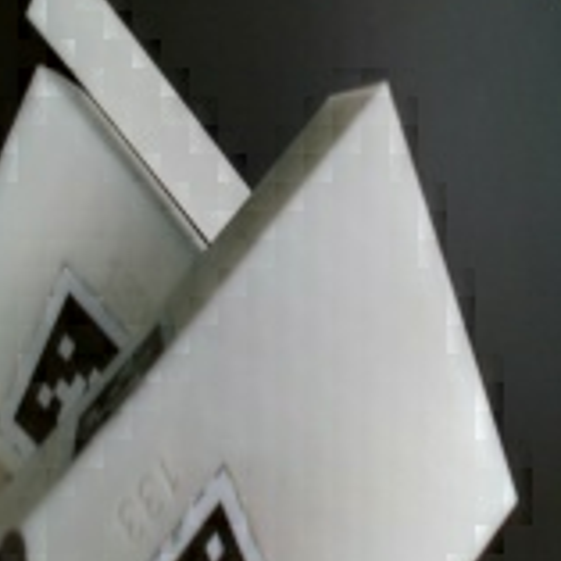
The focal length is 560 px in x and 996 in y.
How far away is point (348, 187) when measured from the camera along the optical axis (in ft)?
0.335

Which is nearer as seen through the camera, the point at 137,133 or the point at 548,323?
the point at 137,133

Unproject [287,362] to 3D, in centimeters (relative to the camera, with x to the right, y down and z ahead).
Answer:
(0.1, 0.8, 10.2)

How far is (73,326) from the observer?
12.2cm

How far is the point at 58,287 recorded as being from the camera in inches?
4.76

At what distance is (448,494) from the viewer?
11.2 cm

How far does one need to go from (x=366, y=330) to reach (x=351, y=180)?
0.63 inches

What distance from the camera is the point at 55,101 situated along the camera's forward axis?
11.7 cm

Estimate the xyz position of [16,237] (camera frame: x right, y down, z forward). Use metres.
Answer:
(-0.055, -0.005, 0.118)

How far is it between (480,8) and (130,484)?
9.86 inches

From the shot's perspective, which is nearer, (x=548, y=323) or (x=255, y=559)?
(x=255, y=559)

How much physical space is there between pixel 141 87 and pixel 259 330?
140 mm

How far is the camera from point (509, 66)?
0.295m

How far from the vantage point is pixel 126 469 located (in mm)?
96

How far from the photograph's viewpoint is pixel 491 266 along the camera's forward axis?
0.991 ft

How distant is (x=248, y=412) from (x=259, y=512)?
0.036ft

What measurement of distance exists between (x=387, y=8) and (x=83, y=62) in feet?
0.470

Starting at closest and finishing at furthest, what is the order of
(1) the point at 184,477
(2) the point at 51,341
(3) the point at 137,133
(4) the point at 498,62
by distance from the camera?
(1) the point at 184,477 → (2) the point at 51,341 → (3) the point at 137,133 → (4) the point at 498,62

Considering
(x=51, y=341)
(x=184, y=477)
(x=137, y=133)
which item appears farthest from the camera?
(x=137, y=133)

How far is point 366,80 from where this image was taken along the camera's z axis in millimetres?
276

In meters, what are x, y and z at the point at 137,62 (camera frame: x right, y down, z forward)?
(-0.056, -0.048, 0.220)

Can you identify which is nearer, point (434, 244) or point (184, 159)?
point (434, 244)

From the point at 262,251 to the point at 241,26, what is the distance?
0.566 feet
